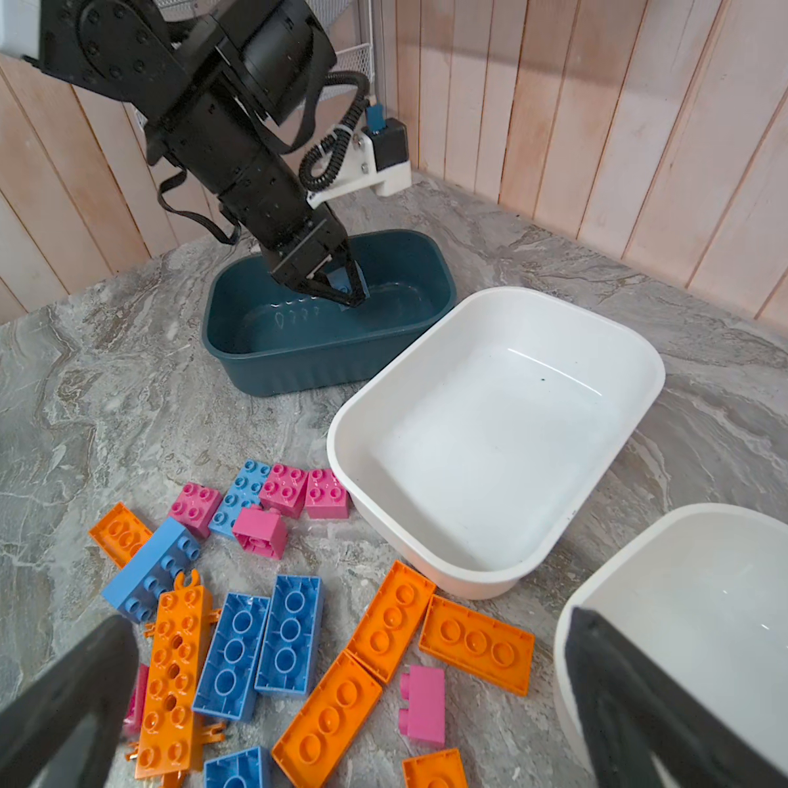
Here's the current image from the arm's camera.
- Suppose I rotate this shot 90° clockwise to make it portrait. Will the orange brick at (x=484, y=647) sit higher or lower in the frame than the blue lego at (x=287, y=658)?
1: lower
2: higher
- 1
- If the blue lego at (x=287, y=658) were moved halfway toward the orange brick at (x=484, y=647), would it then be right of the orange brick at (x=484, y=647) in the camera's view?
1: no
2: yes
- 1
